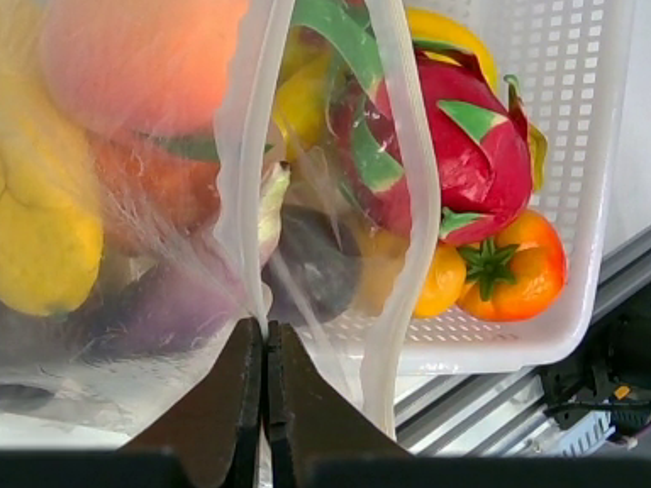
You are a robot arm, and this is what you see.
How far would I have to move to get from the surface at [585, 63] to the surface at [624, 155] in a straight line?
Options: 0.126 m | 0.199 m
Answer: 0.199 m
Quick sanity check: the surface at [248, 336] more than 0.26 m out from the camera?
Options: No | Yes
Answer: No
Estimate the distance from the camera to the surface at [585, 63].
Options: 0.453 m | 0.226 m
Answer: 0.453 m
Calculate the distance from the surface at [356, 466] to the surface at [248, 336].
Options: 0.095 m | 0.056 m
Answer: 0.095 m
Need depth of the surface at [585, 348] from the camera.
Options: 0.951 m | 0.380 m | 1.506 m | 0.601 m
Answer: 0.601 m
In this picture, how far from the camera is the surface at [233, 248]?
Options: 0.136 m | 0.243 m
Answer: 0.136 m
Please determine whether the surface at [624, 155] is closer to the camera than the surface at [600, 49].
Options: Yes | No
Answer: No
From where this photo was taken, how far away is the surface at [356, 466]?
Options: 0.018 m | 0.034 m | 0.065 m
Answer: 0.034 m
